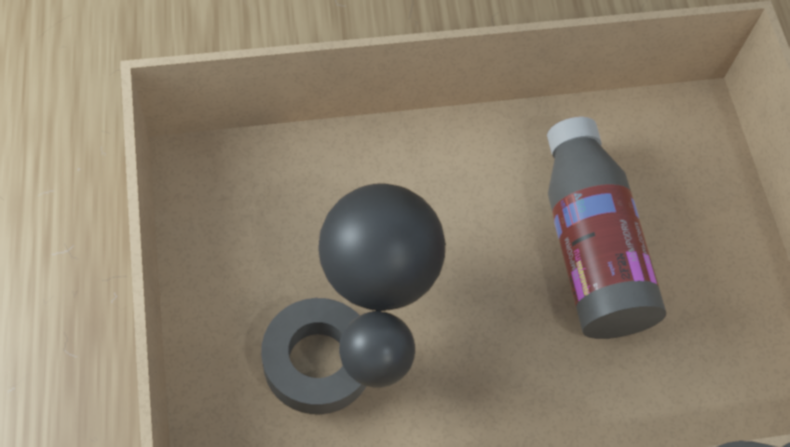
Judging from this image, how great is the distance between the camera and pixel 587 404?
1.921 feet

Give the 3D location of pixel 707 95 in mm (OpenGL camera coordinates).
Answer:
(202, 83, -685)

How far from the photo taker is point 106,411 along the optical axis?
1.873ft

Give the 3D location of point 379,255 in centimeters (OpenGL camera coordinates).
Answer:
(-0.8, -1.6, -52.1)

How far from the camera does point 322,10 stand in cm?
70.1

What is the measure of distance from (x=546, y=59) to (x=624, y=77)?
0.06 metres

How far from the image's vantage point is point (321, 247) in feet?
1.78

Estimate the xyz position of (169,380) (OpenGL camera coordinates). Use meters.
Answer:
(-0.123, -0.086, -0.578)

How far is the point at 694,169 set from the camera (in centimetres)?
65.9

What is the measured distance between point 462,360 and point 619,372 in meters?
0.09

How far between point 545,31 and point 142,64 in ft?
0.75

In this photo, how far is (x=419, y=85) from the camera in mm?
643

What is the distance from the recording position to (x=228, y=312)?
0.60 metres

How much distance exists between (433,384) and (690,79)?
0.27m

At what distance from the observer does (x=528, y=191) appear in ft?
2.12

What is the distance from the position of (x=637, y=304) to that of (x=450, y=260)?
114 millimetres

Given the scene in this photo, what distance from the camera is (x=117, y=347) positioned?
1.927ft

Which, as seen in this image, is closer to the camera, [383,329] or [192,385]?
[383,329]

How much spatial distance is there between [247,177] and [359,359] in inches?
6.21
